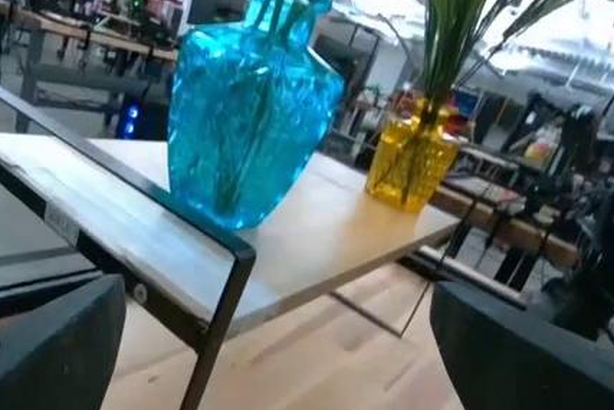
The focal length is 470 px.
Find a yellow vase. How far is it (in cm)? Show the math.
Location: (417, 151)
Endpoints: (381, 137), (446, 169)
Apparent span = √((446 − 381)² + (169 − 137)²) = 72 px
Real span ≈ 6.5 cm
Depth = focal length × real span ÷ apparent span = 470 × 6.5 ÷ 72 = 42.4 cm
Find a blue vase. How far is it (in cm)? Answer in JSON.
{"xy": [258, 89], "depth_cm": 21.8}
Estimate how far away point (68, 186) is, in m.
0.236
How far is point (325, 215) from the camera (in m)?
0.328
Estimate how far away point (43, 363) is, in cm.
7.1
